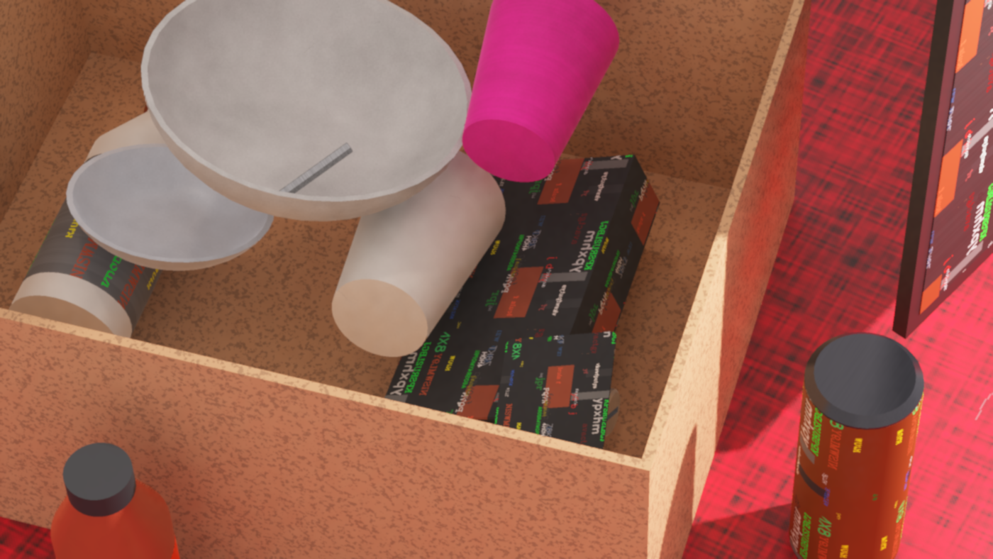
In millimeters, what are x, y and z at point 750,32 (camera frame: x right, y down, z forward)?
(125, -122, 1413)

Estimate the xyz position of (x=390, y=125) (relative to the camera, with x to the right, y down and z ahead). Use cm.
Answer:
(-5.2, -7.5, 141.3)

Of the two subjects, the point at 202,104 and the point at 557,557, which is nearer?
the point at 557,557

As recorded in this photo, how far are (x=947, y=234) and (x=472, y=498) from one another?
256 millimetres

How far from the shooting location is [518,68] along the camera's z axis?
1.344 metres

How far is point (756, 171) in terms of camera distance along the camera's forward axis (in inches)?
52.27

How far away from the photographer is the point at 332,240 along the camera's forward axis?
1.496 m

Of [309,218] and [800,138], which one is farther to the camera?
[800,138]

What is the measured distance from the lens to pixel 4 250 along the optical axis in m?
1.497

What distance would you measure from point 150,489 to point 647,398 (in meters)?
0.278

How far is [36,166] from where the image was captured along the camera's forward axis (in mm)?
1532

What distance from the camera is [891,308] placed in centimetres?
146.2

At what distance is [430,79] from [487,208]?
0.234ft

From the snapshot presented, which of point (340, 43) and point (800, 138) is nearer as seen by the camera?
point (340, 43)

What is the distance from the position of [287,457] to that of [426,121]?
21.0cm

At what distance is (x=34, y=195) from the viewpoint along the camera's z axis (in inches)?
59.83

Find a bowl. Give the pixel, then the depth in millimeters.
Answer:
[159, 211], 1435 millimeters

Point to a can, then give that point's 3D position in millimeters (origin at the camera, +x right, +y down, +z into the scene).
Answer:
(855, 448), at (159, 75, 1271)

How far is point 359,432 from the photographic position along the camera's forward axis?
124.3 cm
